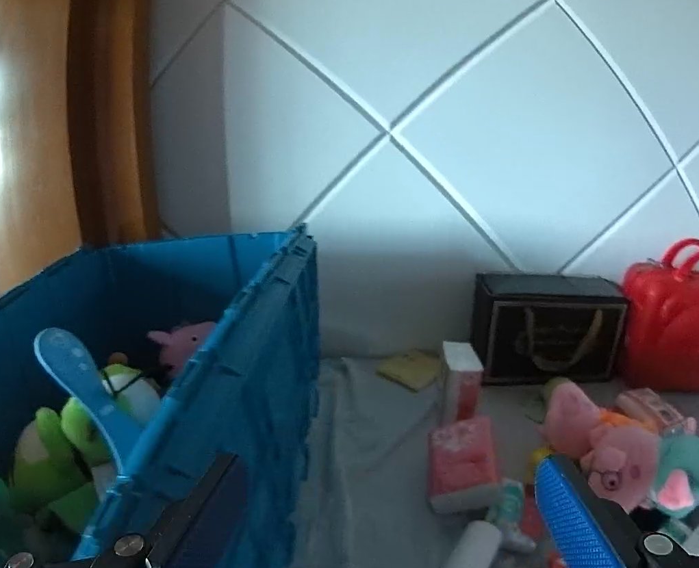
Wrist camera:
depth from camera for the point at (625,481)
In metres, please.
0.369 metres.
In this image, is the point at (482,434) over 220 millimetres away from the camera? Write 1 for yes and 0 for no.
1
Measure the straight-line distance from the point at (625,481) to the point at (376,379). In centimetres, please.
48.1 centimetres or so.
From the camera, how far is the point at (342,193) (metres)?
Close to 0.760 metres.
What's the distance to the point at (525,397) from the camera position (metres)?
Its depth is about 0.683 metres.
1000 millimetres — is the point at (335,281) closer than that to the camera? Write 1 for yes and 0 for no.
1
